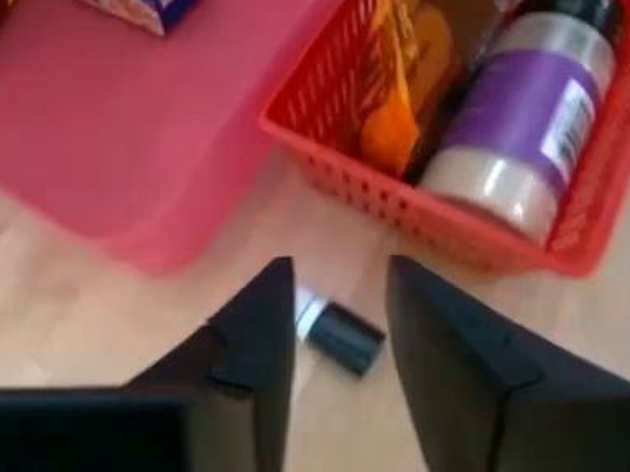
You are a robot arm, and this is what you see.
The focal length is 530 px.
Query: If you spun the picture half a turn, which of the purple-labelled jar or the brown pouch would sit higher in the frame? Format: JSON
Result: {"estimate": "the purple-labelled jar"}
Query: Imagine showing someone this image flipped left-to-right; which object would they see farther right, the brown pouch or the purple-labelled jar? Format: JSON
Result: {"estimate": "the brown pouch"}
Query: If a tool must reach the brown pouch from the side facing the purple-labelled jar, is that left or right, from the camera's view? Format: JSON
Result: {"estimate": "right"}
